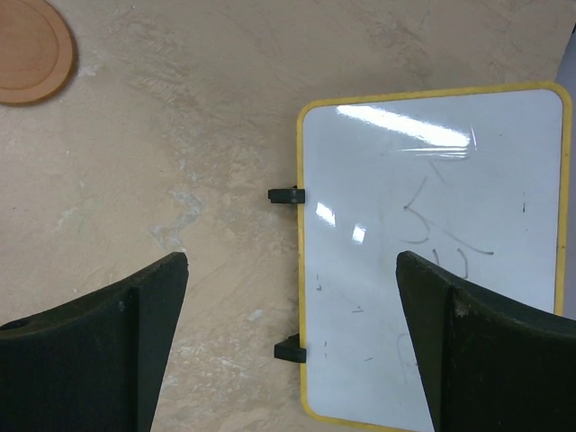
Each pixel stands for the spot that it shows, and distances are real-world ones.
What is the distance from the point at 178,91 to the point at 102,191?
0.109 metres

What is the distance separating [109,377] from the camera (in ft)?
0.286

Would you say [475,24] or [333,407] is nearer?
[333,407]

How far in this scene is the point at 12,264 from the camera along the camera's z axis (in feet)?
0.930

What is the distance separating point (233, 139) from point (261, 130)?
28 mm

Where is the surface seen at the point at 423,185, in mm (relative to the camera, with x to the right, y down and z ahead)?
(107, -29, 292)

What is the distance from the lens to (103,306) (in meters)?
0.088

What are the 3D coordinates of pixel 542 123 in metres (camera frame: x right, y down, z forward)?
(0.188, -0.073, 0.264)

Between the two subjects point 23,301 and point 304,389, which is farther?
point 304,389

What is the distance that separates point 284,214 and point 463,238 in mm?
161

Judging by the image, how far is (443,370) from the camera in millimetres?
104

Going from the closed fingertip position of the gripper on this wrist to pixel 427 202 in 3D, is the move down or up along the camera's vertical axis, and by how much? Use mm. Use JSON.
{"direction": "up", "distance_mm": 31}

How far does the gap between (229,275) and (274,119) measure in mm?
156

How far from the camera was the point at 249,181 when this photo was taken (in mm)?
336

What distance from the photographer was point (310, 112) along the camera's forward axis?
31.4 cm

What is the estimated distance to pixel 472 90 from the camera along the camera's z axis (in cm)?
27.5

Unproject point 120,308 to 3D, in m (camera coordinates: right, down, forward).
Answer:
(-0.046, 0.023, 0.093)

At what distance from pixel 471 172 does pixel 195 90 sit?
0.246 metres

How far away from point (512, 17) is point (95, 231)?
51.2 cm

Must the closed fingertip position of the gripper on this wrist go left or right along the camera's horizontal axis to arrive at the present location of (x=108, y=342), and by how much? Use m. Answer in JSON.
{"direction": "left", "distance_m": 0.045}

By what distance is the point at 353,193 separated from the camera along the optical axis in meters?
0.308

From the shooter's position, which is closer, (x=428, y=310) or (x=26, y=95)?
(x=428, y=310)

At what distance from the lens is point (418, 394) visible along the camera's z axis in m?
0.310

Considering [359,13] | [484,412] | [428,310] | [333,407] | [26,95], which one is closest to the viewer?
[484,412]

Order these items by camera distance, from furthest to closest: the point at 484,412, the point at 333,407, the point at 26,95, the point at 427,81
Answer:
the point at 427,81 > the point at 333,407 > the point at 26,95 > the point at 484,412

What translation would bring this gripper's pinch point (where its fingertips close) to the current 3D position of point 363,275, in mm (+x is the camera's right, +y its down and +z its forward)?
(62, 33, 163)

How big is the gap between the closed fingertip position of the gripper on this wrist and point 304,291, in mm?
186
